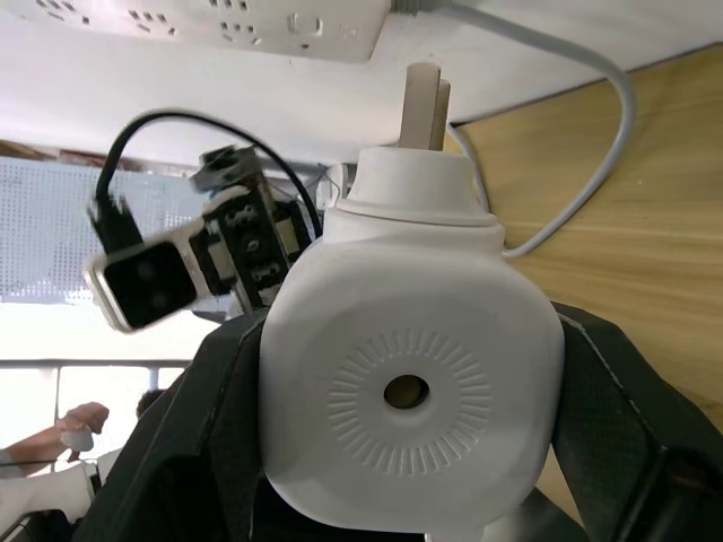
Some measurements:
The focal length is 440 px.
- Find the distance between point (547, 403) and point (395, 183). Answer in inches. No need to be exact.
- ~2 in
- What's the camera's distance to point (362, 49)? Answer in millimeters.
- That's 223 mm.
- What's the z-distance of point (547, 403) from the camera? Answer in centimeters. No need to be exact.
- It's 8 cm away.
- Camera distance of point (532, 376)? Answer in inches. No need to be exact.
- Somewhere near 3 in.
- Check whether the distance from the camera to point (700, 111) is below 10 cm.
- no
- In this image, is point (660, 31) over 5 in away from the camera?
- yes
